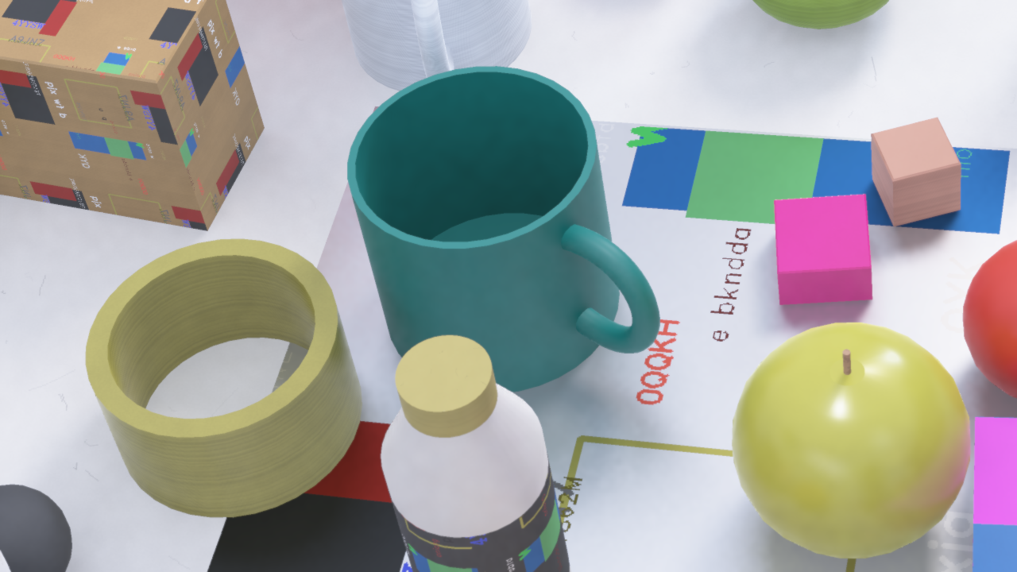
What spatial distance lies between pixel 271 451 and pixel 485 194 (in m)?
0.15

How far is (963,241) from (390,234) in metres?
0.22

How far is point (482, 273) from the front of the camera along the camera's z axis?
0.83 metres

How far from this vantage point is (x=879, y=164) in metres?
0.90

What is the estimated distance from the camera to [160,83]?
89.5cm

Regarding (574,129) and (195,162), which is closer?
(574,129)

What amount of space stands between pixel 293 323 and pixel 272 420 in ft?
0.25

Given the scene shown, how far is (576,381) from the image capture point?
2.881ft

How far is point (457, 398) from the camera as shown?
2.364 feet

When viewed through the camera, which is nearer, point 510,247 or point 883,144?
point 510,247

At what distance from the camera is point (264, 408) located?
0.83 meters

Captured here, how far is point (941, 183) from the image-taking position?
893mm

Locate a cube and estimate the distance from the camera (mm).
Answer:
(916, 171), 887 mm

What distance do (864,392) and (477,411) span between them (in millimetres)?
131

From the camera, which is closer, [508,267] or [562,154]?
[508,267]

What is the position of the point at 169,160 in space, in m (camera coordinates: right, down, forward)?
(-0.132, -0.049, 0.926)

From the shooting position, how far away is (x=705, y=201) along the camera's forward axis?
92.8 cm

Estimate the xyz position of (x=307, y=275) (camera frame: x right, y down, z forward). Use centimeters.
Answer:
(-7.3, -0.4, 86.6)
